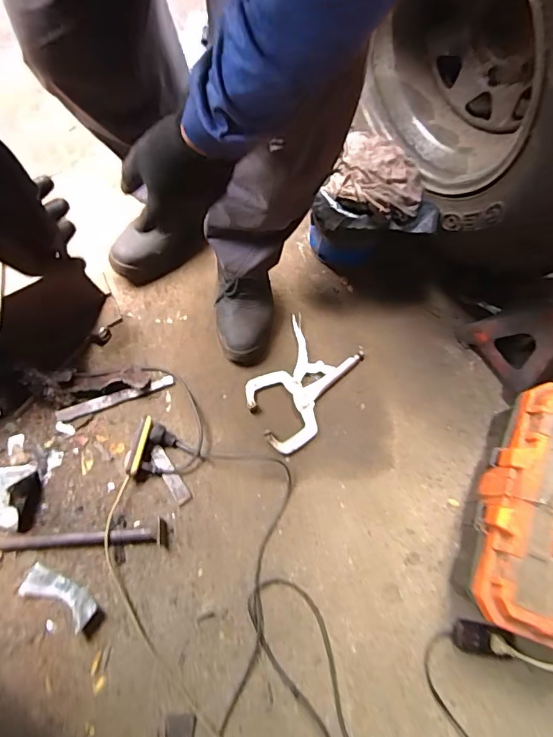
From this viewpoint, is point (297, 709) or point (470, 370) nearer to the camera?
point (297, 709)

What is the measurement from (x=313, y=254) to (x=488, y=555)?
26.64 inches

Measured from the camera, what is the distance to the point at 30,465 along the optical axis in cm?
88.6

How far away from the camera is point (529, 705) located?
0.830m

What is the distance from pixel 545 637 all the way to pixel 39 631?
0.825 meters

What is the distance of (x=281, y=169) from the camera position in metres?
0.554

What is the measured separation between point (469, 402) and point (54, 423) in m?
0.840

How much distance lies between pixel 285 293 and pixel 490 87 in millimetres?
530

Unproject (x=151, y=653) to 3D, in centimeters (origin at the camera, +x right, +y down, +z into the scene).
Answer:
(-21.9, 50.0, 82.0)

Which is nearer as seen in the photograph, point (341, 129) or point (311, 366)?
point (341, 129)

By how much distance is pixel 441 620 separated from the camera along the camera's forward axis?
85.1cm

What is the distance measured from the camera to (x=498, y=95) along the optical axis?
831mm

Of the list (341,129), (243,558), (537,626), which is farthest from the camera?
(243,558)

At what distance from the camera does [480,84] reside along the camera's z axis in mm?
850

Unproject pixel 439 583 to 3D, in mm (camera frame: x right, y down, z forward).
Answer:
(303, 400, 868)

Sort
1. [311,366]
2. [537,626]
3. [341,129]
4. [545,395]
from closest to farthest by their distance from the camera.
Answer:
[341,129] < [537,626] < [545,395] < [311,366]

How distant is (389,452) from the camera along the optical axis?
3.052 ft

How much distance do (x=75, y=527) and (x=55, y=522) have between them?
0.132 ft

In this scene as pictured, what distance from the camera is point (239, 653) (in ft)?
2.703

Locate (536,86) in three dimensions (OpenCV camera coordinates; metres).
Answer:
(0.333, -0.361, 0.597)

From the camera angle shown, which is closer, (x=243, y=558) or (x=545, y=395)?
(x=545, y=395)

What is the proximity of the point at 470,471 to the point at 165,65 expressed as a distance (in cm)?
87.2

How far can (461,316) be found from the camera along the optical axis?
3.410 ft
